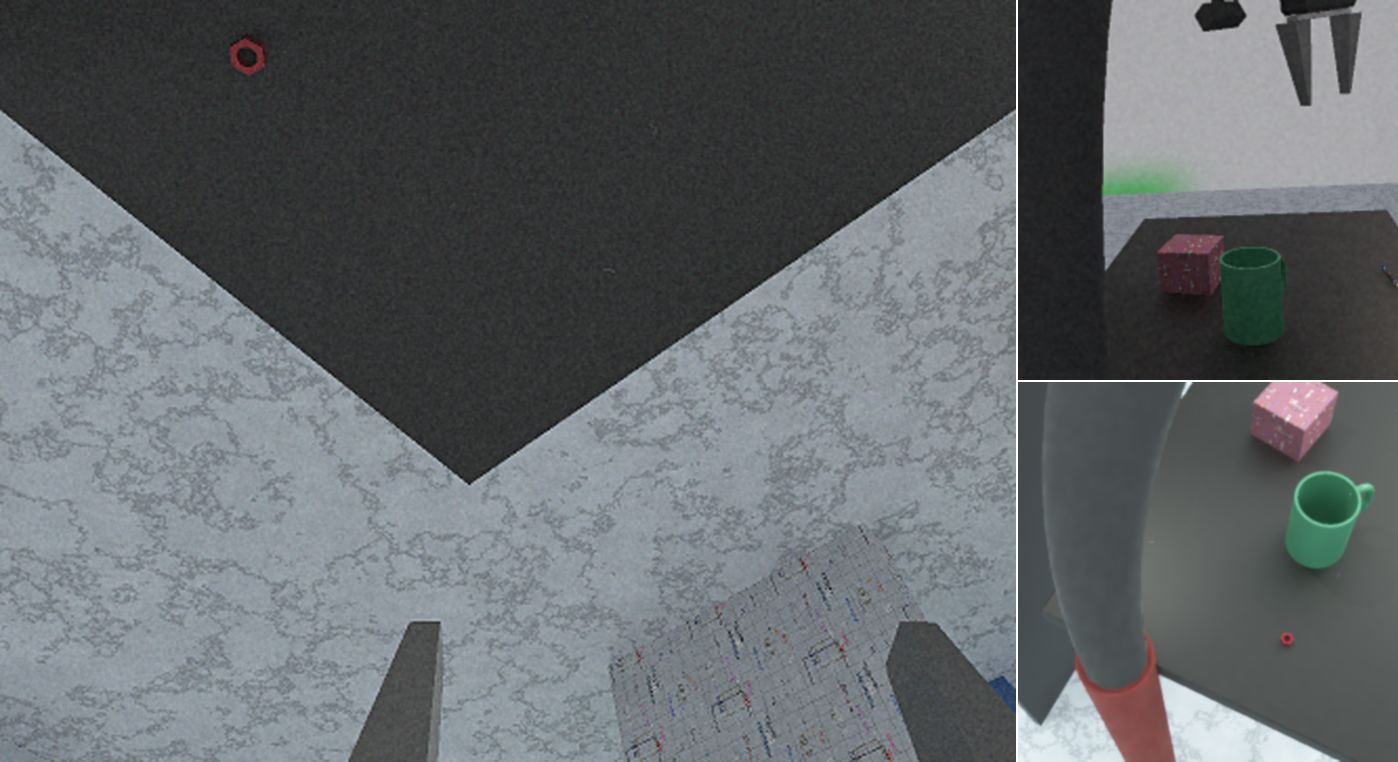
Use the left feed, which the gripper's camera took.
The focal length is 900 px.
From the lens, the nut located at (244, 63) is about 0.358m away.
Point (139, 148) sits 0.380m from the camera.
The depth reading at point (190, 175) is 0.389m.
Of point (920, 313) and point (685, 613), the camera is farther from point (685, 613).
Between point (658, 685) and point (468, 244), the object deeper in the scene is point (658, 685).
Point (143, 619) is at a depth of 1.975m.
